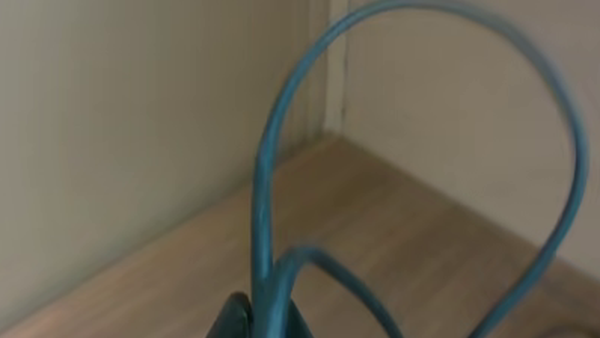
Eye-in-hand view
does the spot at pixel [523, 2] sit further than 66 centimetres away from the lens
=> Nope
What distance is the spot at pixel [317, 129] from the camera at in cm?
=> 71.5
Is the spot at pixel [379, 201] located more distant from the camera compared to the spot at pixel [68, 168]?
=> Yep
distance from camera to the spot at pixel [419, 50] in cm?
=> 54.3
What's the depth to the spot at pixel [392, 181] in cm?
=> 64.5
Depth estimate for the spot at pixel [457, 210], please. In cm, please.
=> 60.8
